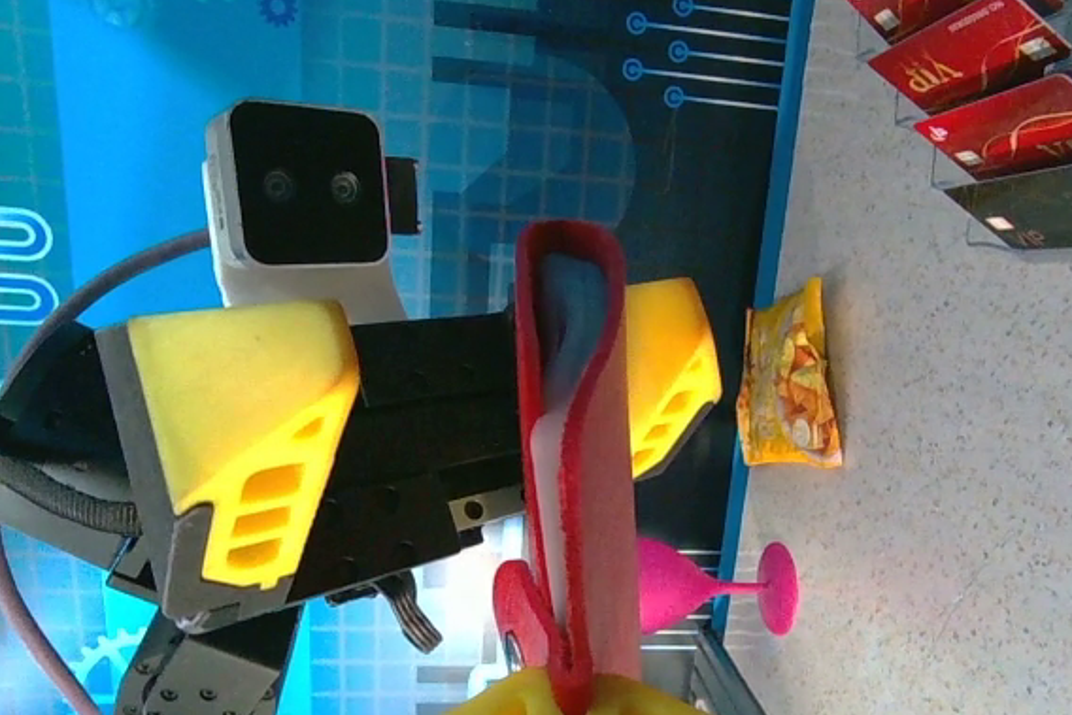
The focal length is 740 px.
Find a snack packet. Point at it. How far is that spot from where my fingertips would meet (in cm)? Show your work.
Where the fingertips would meet: at (579, 713), depth ≈ 9.3 cm
Snack packet: at (793, 376), depth ≈ 53.0 cm
Ahead = object depth − fingertip depth = 53.0 − 9.3 = 43.7 cm
Right of the fingertips ≈ 16.0 cm
Down from the fingertips ≈ -8.0 cm
Total distance = √(ahead² + right² + down²) = √(43.7² + 16.0² + (-8.0)²) = 47.2 cm
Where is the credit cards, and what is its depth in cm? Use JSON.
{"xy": [974, 65], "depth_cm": 27.4}
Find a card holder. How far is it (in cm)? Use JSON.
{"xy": [593, 517], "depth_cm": 9.7}
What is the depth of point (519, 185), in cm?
65.1
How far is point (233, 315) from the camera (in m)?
0.115
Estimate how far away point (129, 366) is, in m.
0.120
